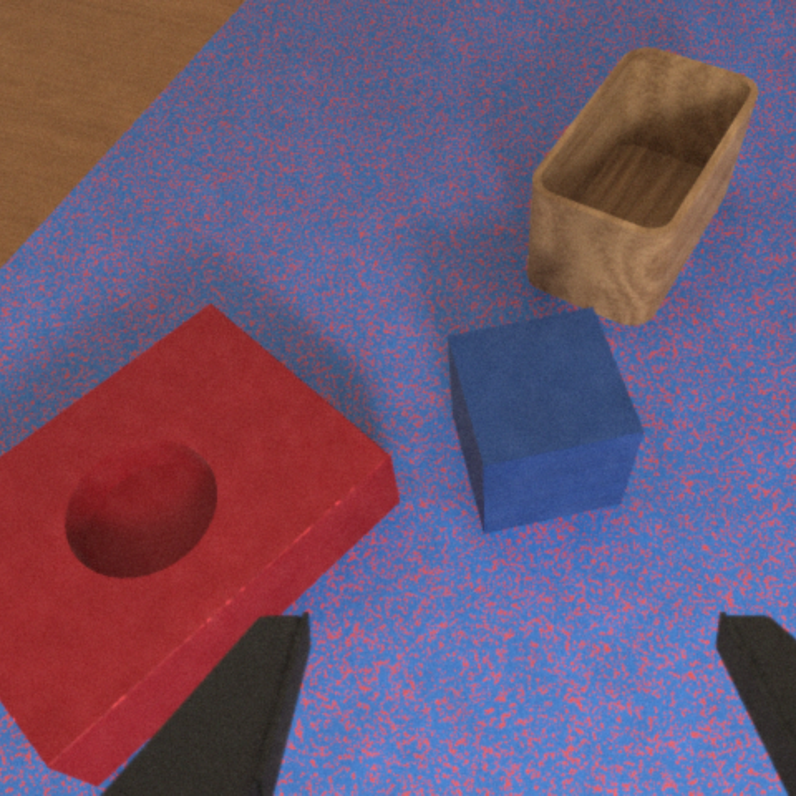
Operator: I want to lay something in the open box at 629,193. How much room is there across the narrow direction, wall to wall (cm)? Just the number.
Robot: 4.8
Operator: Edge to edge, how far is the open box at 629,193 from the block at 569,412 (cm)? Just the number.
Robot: 3.4
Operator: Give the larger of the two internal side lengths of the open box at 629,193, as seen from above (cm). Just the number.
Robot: 8.9
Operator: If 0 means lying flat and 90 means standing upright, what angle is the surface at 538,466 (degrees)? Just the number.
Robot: 90
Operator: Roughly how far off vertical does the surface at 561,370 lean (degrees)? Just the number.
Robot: 90
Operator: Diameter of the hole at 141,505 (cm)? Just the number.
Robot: 4.5
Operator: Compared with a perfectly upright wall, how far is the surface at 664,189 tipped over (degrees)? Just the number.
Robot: 90
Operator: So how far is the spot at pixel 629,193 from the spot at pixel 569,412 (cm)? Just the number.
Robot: 14.7
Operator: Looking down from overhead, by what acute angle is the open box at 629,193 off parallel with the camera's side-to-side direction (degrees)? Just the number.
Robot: 57
